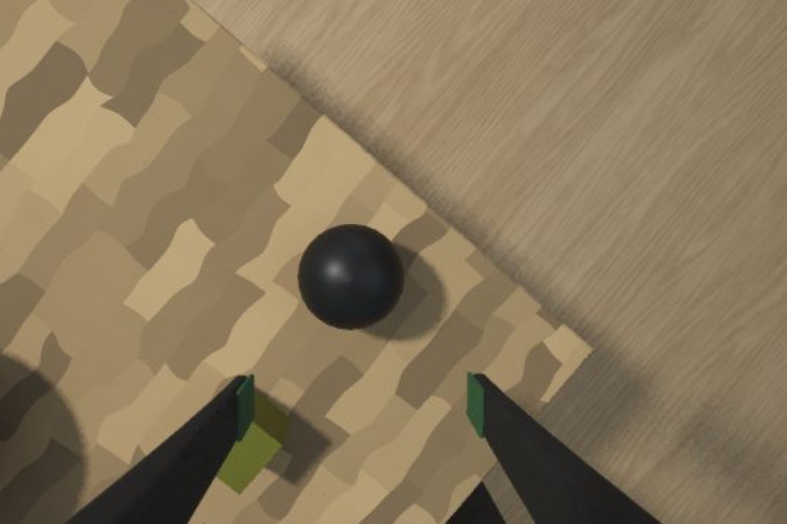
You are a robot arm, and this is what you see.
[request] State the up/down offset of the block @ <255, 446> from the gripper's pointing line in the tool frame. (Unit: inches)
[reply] down by 3.4 inches
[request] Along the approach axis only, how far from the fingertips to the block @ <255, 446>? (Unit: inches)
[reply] 5.6 inches
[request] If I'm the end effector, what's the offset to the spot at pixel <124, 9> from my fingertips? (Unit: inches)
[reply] left by 6.0 inches / up by 7.5 inches / forward by 7.1 inches
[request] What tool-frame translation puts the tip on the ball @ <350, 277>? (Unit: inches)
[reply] left by 0.2 inches / up by 0.8 inches / forward by 4.7 inches
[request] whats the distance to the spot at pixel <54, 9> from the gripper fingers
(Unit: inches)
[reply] 12.8 inches
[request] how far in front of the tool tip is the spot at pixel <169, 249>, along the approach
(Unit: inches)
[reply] 7.1 inches
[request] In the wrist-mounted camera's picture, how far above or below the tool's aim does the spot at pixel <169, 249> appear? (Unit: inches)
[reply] up by 1.3 inches
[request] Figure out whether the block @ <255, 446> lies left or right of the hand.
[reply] left
